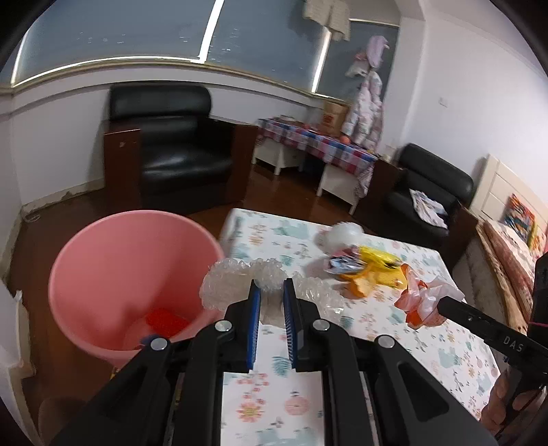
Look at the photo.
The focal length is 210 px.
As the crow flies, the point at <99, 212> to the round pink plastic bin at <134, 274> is 1.16 m.
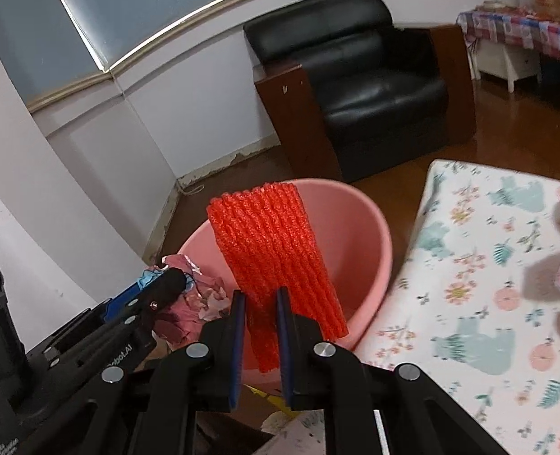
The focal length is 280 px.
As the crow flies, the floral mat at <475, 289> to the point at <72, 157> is 1.35 m.
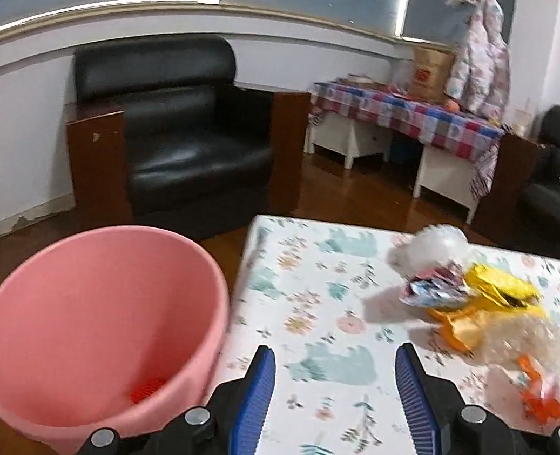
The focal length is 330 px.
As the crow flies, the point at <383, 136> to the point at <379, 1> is 1.13 m.
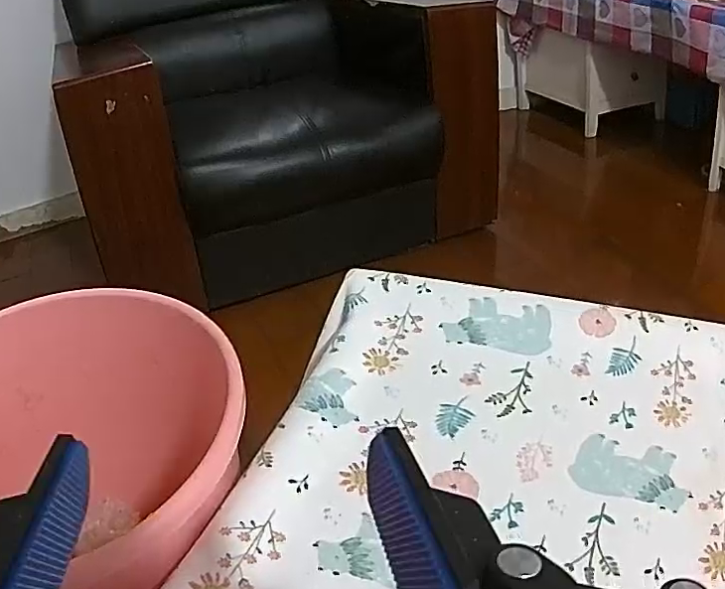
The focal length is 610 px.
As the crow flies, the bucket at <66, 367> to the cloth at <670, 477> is 0.38 m.
